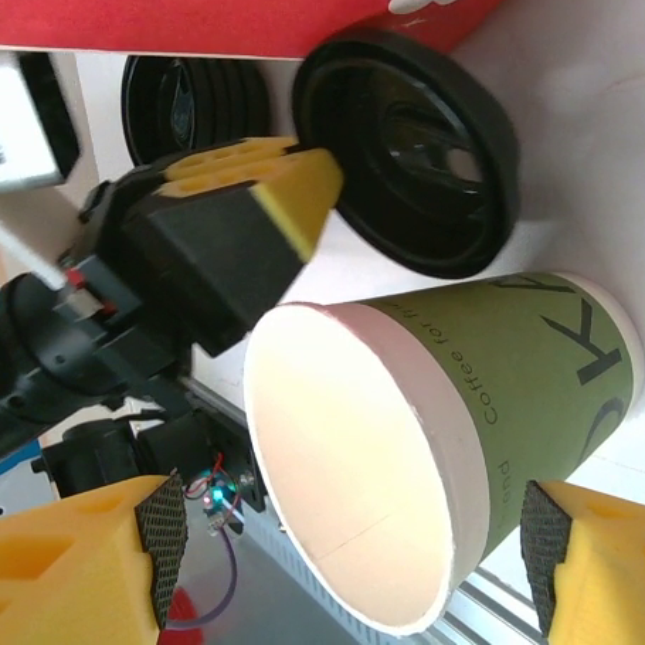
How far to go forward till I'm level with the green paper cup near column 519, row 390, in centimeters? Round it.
About 4 centimeters.
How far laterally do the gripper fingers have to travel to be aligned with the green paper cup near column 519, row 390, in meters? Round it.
Roughly 0.04 meters right.
